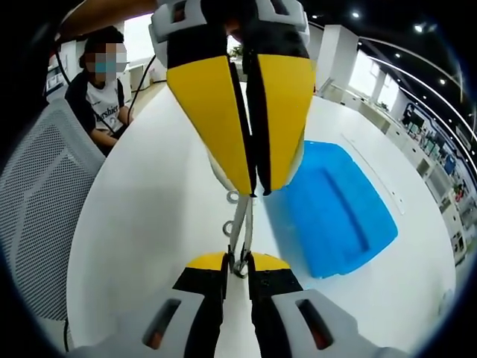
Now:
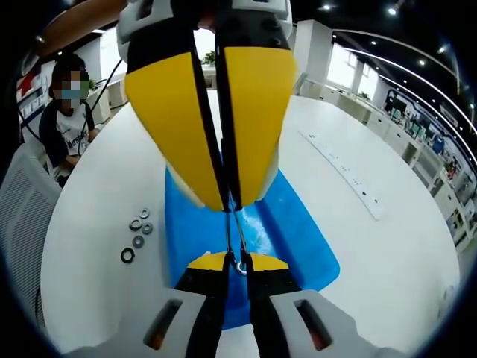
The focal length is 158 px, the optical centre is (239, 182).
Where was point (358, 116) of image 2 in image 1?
[377, 125]
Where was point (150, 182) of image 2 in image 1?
hidden
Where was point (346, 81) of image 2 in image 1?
[368, 90]
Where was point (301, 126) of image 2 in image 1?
[342, 130]
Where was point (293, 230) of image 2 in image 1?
[364, 207]
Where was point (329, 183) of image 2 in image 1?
[371, 180]
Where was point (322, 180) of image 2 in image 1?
hidden
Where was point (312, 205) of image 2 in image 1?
hidden
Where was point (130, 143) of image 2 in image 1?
hidden
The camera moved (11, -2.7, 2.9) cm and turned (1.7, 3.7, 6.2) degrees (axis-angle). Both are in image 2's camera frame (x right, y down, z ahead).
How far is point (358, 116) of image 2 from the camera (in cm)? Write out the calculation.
In image 1: (377, 125)
Lens distortion: too large to triangulate
Estimated depth ≈ 212.9 cm
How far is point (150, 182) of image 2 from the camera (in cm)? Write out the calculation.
In image 1: hidden, so can't triangulate
Estimated depth ≈ 20.9 cm
